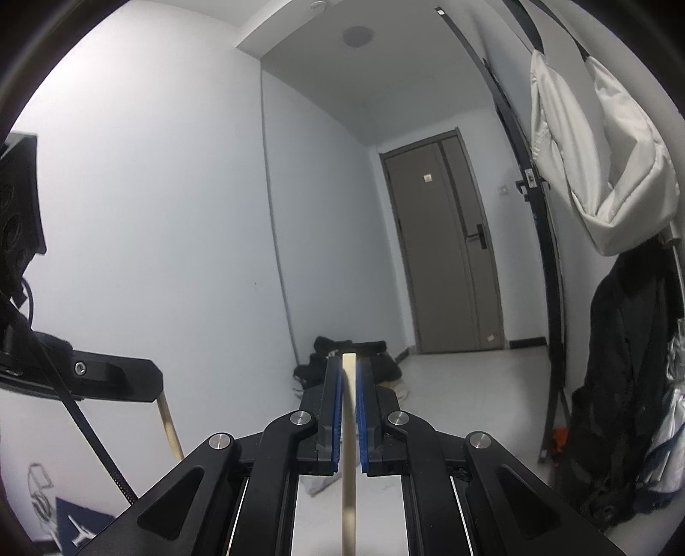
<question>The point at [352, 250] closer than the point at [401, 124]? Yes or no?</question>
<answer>Yes</answer>
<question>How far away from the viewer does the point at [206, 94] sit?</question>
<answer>It's roughly 0.91 metres from the lens.</answer>
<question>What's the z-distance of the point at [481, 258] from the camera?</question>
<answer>2.04 metres or so.</answer>
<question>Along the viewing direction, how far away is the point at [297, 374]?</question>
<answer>Its depth is about 1.22 metres.</answer>
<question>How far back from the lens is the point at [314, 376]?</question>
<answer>1.18 metres from the camera.</answer>
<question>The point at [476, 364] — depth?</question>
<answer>It's 1.84 metres away.</answer>
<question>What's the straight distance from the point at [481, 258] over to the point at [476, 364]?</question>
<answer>About 0.89 metres, straight-line.</answer>
